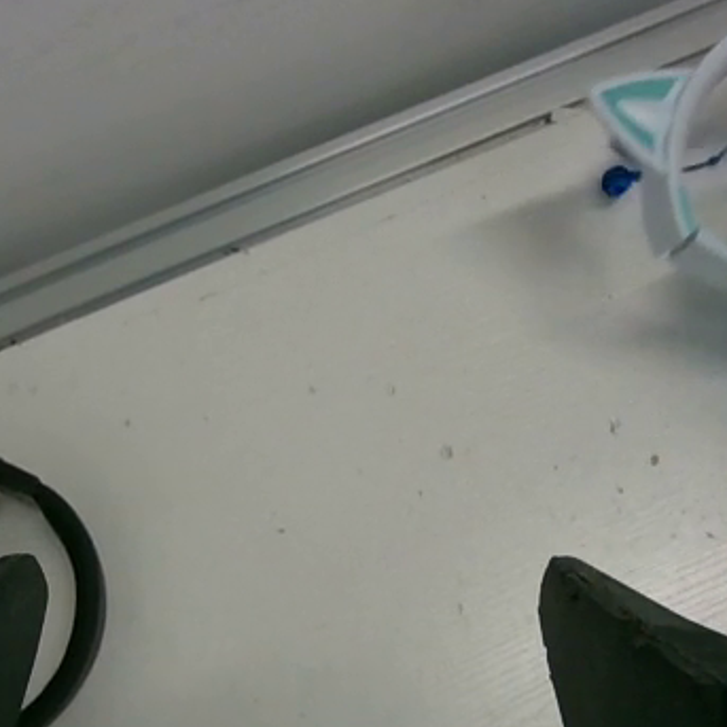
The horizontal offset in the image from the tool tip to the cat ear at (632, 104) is 14.3 cm right.
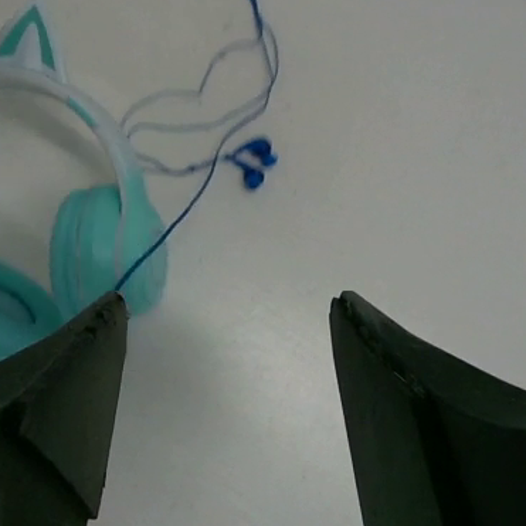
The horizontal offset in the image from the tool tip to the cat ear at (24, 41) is 11.8 cm left.
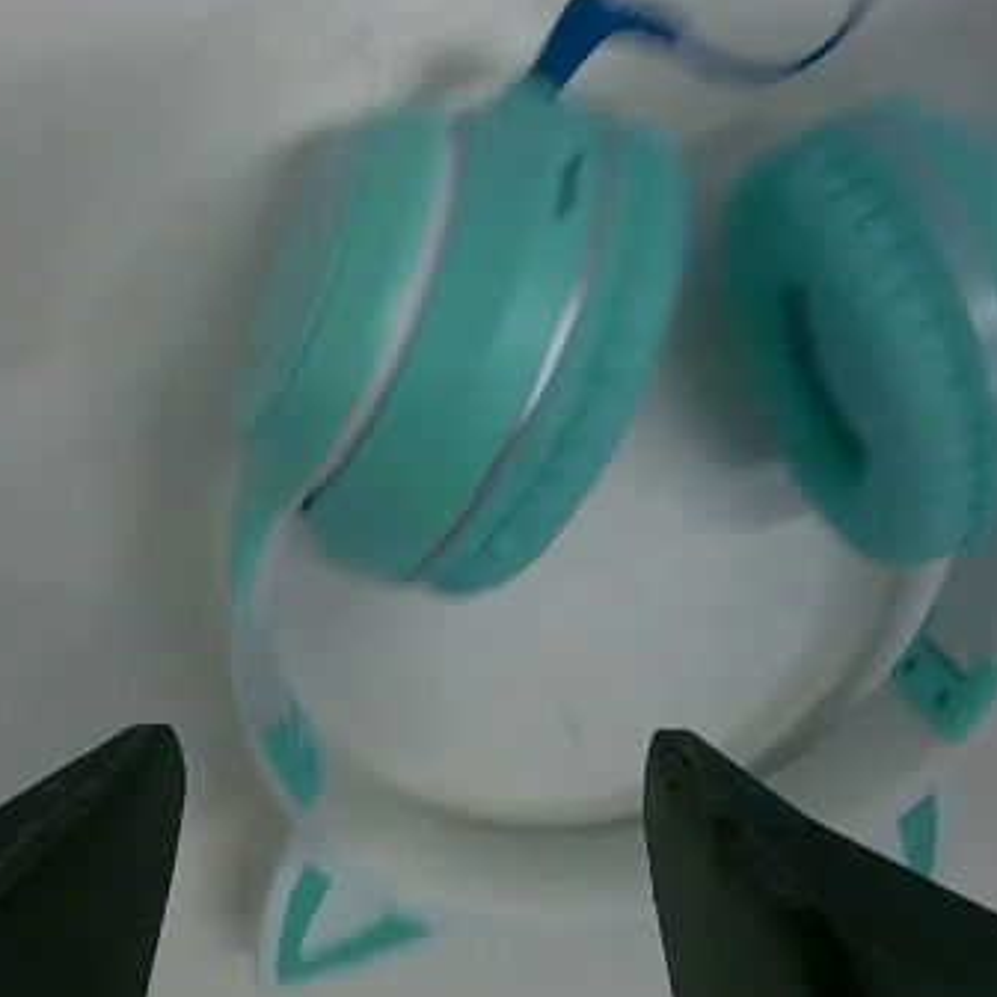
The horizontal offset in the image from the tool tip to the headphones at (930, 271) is 8.1 cm right.
